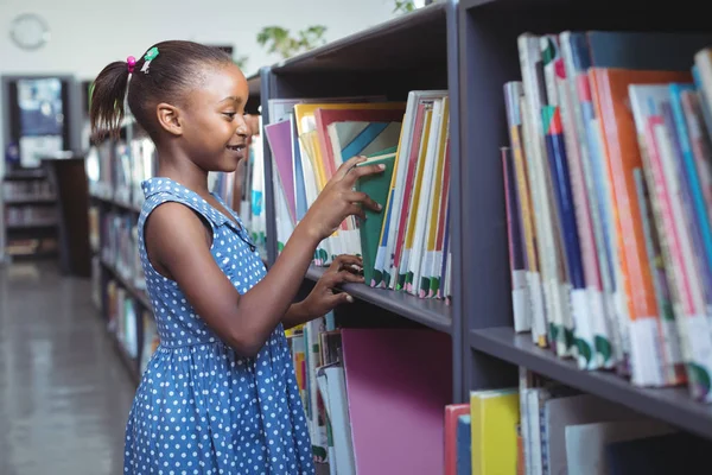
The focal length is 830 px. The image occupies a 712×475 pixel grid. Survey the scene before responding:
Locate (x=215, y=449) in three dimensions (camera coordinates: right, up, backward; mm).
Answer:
(-229, -344, -1343)

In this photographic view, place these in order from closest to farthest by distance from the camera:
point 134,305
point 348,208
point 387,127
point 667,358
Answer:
point 667,358, point 348,208, point 387,127, point 134,305

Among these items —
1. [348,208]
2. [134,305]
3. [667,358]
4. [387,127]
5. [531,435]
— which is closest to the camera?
[667,358]

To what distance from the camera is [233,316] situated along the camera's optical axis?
122cm

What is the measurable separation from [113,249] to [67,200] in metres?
3.20

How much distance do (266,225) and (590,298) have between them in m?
1.08

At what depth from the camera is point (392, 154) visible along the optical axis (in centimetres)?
124

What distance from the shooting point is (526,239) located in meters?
0.89

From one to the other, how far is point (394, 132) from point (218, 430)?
0.59m

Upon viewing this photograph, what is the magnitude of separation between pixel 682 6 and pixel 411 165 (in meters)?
0.43

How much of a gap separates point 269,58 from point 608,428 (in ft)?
29.6

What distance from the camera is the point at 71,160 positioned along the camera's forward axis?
25.6 feet

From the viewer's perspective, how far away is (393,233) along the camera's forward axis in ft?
4.11

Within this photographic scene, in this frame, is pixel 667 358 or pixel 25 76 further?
pixel 25 76

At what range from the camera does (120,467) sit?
9.64 feet

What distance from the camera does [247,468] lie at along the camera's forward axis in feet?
4.52

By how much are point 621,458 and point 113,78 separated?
1088mm

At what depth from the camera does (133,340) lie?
4215 millimetres

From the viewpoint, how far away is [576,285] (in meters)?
0.81

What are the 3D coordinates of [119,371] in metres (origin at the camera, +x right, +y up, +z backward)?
(-1.22, -0.69, -4.25)

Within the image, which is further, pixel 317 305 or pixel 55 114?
pixel 55 114

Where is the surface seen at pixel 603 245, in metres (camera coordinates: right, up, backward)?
(0.23, -0.01, -0.77)

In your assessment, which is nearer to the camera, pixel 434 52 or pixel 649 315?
pixel 649 315
